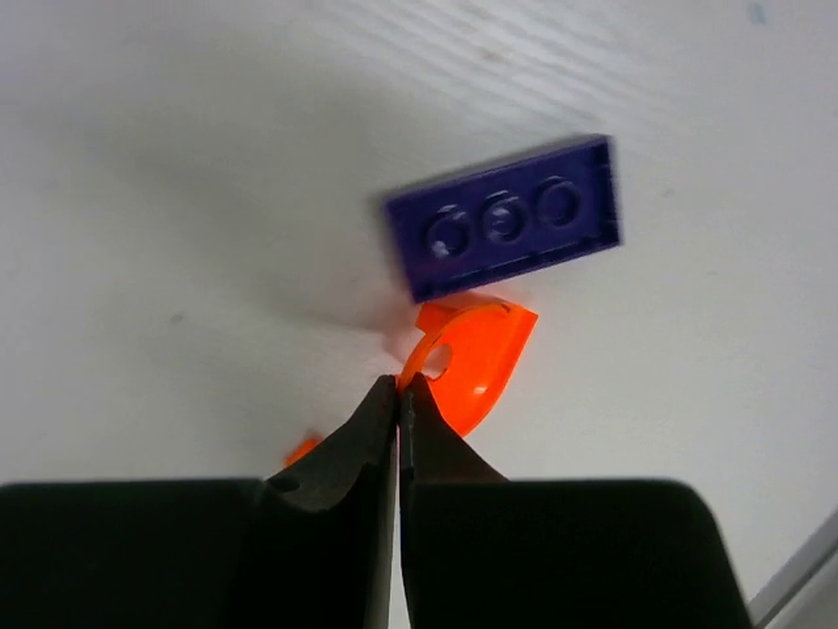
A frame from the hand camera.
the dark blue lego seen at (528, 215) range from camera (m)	0.14
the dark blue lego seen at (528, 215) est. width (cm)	3
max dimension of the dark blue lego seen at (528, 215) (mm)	62
